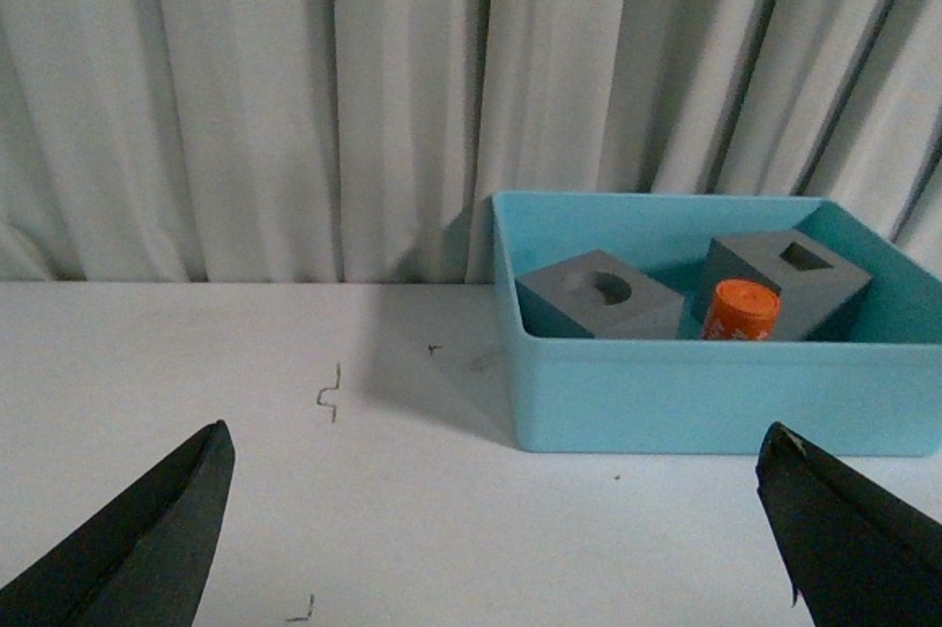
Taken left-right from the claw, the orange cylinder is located 221 mm right.
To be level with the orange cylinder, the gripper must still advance 317 mm.
